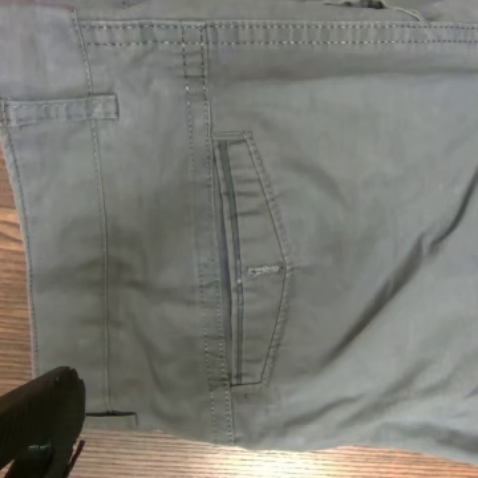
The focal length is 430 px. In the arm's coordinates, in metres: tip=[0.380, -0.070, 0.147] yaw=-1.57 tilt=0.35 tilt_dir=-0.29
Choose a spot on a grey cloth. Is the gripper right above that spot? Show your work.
Grey cloth: pixel (364, 203)
Going straight down, the gripper lands at: (262, 266)
Error right in the picture ≈ 0.060 m
Error up in the picture ≈ 0.036 m
Picture right, in the arm's axes = (cos(yaw), sin(yaw)) = (cos(-1.57), sin(-1.57)) = (0.001, -1.000)
Picture up, in the arm's axes = (-sin(yaw), cos(yaw)) = (1.000, 0.001)
Move = error right * picture right + error up * picture up = 0.060 * (0.001, -1.000) + 0.036 * (1.000, 0.001) = (0.036, -0.060) m
Target = tip + move = (0.380, -0.070) + (0.036, -0.060) = (0.416, -0.130) m
Length of the move = sqrt(0.036^2 + (-0.060)^2) = 0.070 m
Lined up (within 0.02 m)? 0.070 >= 0.02, so no
